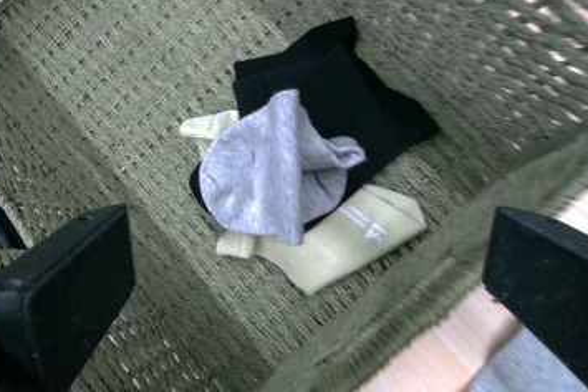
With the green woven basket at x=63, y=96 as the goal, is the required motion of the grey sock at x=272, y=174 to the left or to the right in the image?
left
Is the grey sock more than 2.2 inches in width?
yes
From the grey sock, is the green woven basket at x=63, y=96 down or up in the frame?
up
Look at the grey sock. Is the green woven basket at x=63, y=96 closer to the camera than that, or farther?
farther
